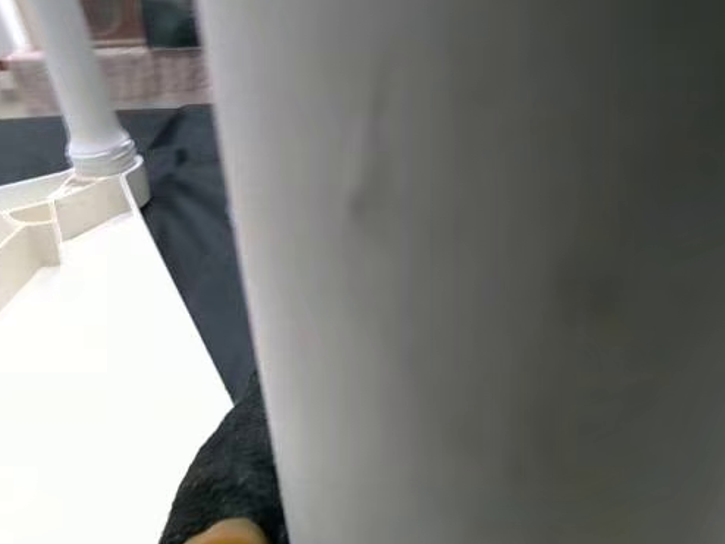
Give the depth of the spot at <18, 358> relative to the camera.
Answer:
~0.313 m.
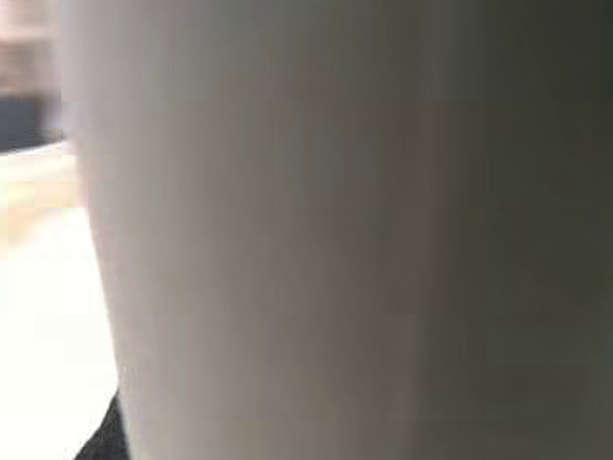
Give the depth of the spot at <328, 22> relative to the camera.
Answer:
~0.044 m.
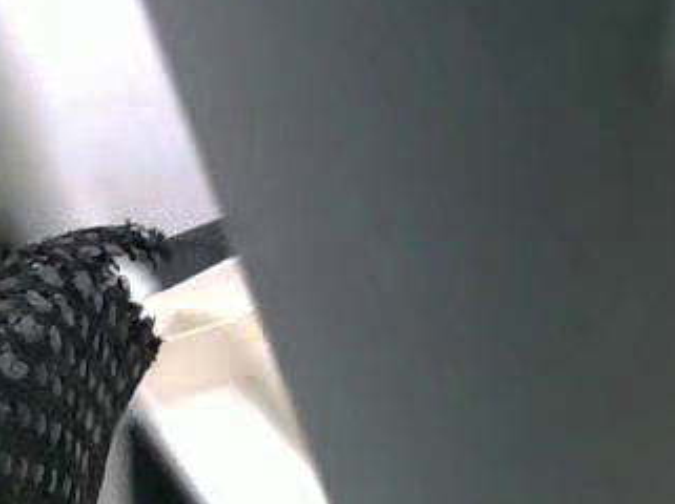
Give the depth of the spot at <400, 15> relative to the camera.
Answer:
~0.091 m.
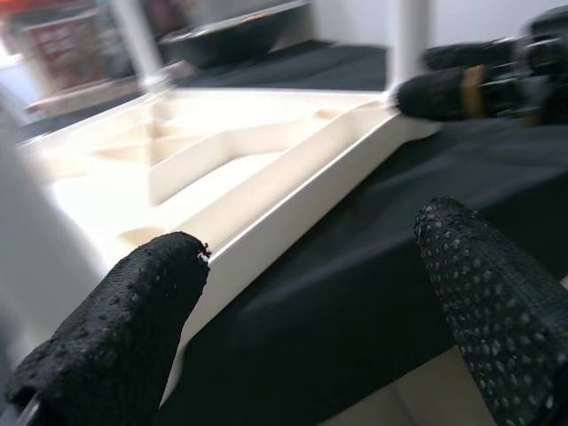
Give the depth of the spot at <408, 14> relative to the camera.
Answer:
~0.274 m.
